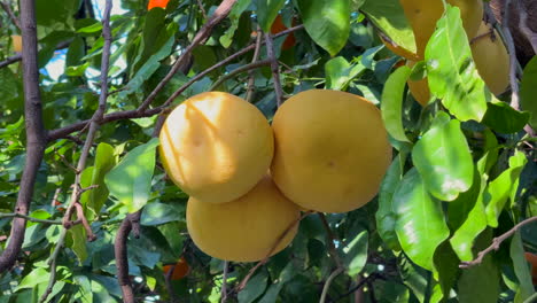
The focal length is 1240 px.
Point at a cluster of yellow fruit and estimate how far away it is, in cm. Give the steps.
Pixel: (270, 165)
Edges: (176, 184), (387, 142)
Size in the image = √((387 - 176)² + (184 - 142)²) = 215 px
Real size ≈ 25.4 cm
Depth = focal length × real size / size in the image = 1240 × 25.4 / 215 = 146.5 cm
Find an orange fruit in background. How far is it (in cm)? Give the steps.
Pixel: (280, 29)
Edges: (274, 20), (290, 47)
Size in the image = √((290 - 274)² + (47 - 20)²) = 31 px
Real size ≈ 5.7 cm
Depth = focal length × real size / size in the image = 1240 × 5.7 / 31 = 228.0 cm
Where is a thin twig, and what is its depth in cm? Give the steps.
Pixel: (166, 102)
Edges: (47, 139), (302, 26)
Size in the image = √((302 - 47)² + (139 - 26)²) = 279 px
Real size ≈ 36.5 cm
Depth = focal length × real size / size in the image = 1240 × 36.5 / 279 = 162.2 cm
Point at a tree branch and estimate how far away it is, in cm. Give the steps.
Pixel: (274, 68)
Edges: (267, 32), (280, 105)
Size in the image = √((280 - 267)² + (105 - 32)²) = 74 px
Real size ≈ 9.2 cm
Depth = focal length × real size / size in the image = 1240 × 9.2 / 74 = 154.2 cm
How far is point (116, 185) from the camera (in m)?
1.363
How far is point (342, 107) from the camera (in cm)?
146.4
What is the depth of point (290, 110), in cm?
147.0
